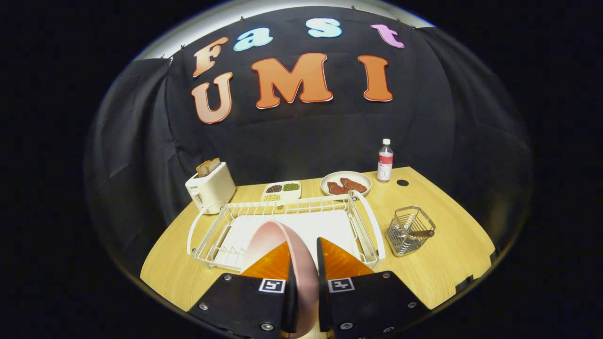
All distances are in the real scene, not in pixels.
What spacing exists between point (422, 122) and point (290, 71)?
2.343 feet

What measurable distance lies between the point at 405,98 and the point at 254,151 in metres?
0.830

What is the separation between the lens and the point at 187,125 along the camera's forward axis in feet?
2.167

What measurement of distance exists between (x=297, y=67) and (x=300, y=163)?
540mm

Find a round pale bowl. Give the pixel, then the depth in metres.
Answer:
(345,182), 0.593 metres

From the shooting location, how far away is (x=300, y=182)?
67.6cm

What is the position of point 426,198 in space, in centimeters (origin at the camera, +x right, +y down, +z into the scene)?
(43.0, 9.4, 42.1)

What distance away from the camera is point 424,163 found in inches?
26.91

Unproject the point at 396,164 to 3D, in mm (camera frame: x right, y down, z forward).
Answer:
(486, -69, 723)

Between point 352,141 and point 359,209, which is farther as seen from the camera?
point 352,141

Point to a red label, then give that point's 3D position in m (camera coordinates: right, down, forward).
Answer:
[385, 160], at (0.297, -0.065, 0.522)

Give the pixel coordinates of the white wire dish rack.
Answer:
(320, 227)

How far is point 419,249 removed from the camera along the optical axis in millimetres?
246

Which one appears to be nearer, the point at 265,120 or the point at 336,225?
the point at 336,225

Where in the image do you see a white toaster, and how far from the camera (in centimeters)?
(210, 188), 45.8 centimeters

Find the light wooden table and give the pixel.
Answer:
(452, 245)

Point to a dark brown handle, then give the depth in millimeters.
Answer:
[416, 233], 222 millimeters

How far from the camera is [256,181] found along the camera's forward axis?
82.6 centimetres

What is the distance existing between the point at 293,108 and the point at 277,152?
25.1 cm

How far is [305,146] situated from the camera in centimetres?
71.4

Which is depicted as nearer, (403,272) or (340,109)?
(403,272)

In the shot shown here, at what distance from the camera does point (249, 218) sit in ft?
1.467

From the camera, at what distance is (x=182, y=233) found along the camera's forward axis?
381 mm
